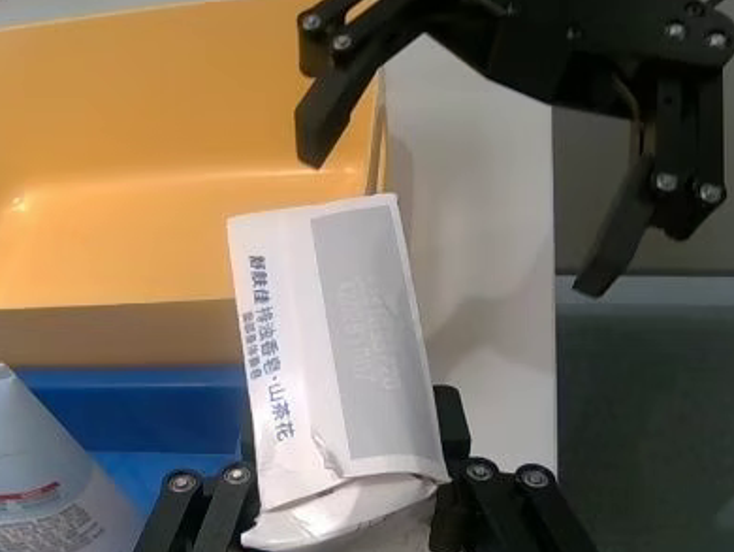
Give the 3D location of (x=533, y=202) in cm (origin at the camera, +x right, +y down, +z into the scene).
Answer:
(9.5, -4.1, 43.6)

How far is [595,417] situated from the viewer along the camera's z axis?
1051 millimetres

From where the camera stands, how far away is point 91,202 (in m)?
0.471

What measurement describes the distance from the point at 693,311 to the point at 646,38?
42.28 inches

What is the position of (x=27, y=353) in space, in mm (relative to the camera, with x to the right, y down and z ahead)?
(-146, 33, 307)

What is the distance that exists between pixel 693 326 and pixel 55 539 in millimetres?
1091

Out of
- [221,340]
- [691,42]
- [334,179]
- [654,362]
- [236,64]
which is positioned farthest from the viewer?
[654,362]

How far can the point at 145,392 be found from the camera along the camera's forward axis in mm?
309

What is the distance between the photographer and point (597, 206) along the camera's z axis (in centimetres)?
107.8

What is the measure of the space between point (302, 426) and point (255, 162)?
333 mm

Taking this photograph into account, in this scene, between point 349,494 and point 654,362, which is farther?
point 654,362

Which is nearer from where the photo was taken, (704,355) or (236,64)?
(236,64)

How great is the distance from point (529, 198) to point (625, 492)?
2.207 ft

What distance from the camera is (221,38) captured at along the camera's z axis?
0.393 metres

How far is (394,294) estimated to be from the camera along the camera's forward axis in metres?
0.158

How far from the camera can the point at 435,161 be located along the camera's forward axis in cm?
46.9

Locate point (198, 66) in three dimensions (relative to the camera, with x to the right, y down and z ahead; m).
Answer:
(-0.092, -0.113, 0.406)

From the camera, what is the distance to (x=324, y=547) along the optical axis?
0.145m

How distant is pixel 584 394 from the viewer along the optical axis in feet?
3.539

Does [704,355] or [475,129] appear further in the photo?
[704,355]

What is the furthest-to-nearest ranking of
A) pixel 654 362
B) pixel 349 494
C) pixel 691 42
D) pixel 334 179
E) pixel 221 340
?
1. pixel 654 362
2. pixel 334 179
3. pixel 221 340
4. pixel 691 42
5. pixel 349 494

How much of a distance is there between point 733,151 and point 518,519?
37.87 inches

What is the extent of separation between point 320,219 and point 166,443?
23.3 cm
